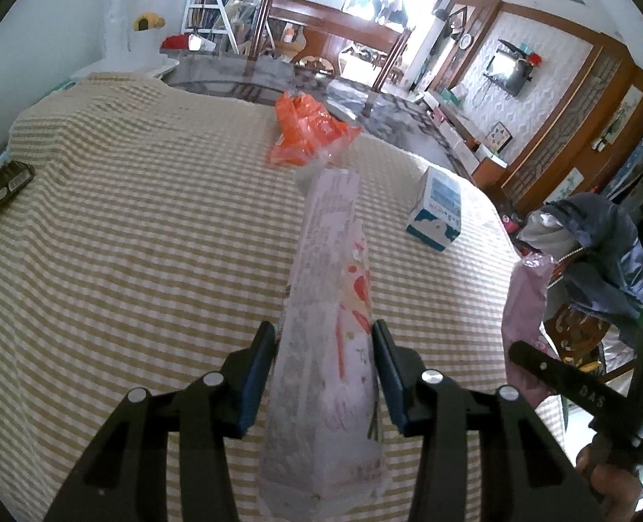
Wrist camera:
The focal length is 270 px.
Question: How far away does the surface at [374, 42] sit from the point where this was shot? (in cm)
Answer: 54 centimeters

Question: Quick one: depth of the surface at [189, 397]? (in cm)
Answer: 7 centimeters

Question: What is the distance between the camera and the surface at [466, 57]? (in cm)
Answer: 258 centimeters

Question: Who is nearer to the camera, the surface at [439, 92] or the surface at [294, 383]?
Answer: the surface at [294, 383]

